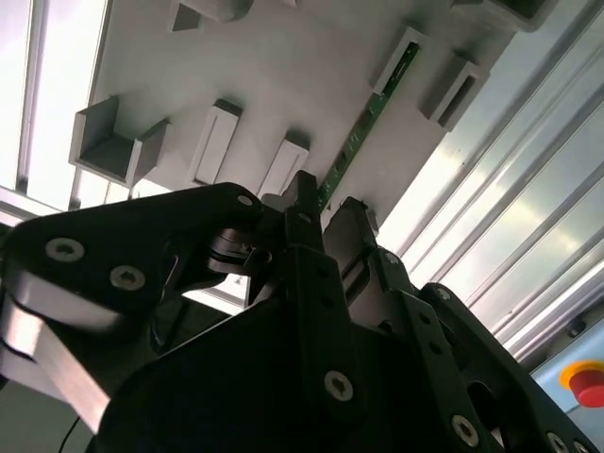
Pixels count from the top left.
The estimated depth of the spot at (65, 280) from the camera is 0.06 m.
The distance between the lens and the spot at (362, 197) is 0.26 m.
In this photo, of the spot at (378, 376) and the spot at (403, 41), the one closer to the camera is the spot at (378, 376).
